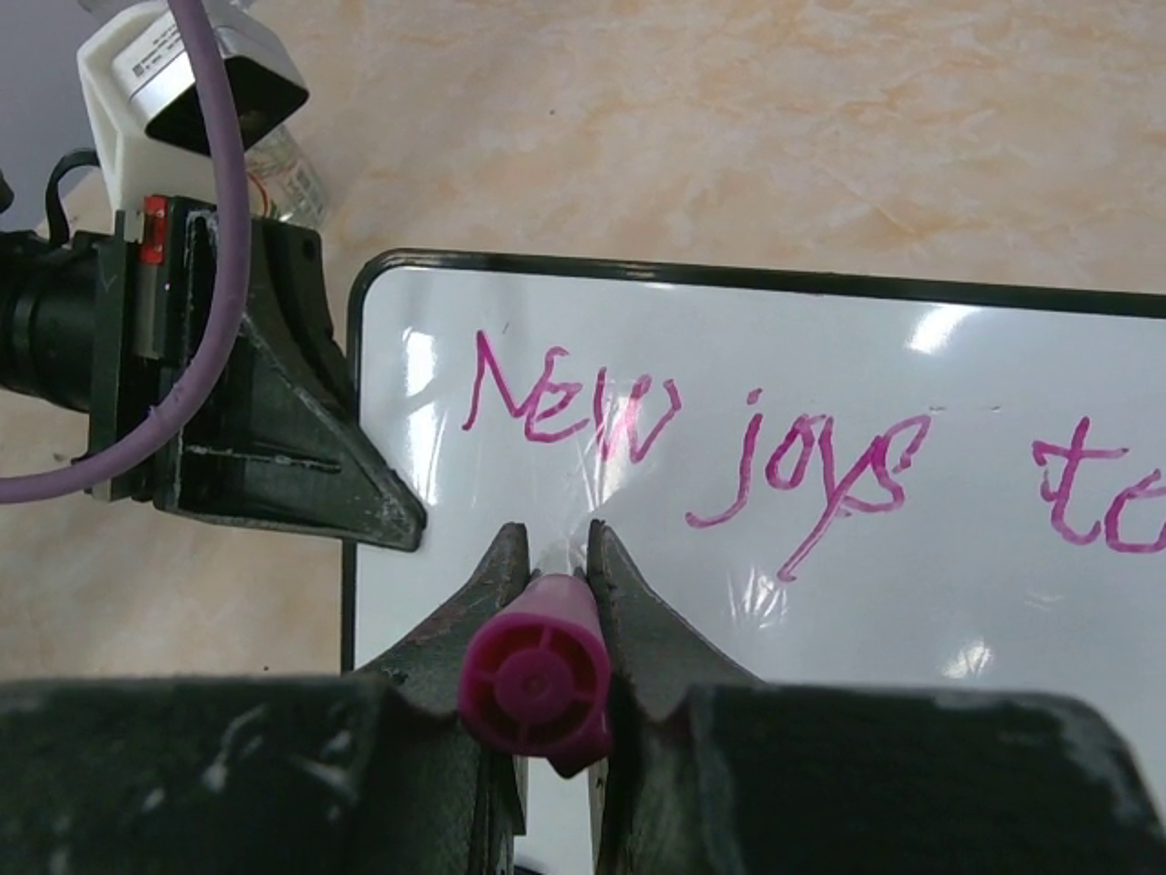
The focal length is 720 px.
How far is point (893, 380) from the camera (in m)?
0.188
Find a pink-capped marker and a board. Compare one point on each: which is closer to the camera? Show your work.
Pink-capped marker: at (536, 669), depth ≈ 7.1 cm
Board: at (880, 482), depth ≈ 19.3 cm
Depths: 7.1 < 19.3
Answer: pink-capped marker
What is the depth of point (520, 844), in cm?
24.3
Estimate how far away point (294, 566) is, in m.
0.352
